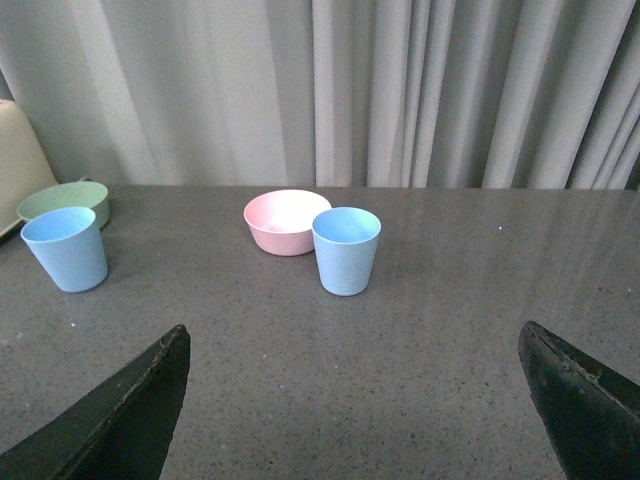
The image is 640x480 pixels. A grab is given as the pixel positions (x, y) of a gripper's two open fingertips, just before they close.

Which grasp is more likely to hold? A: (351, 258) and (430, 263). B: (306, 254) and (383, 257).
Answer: B

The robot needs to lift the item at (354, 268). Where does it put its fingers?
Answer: [[304, 256], [385, 263]]

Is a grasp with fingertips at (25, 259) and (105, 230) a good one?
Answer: Yes

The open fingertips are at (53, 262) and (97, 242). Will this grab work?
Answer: No

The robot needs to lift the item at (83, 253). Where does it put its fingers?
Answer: [[24, 259], [108, 232]]

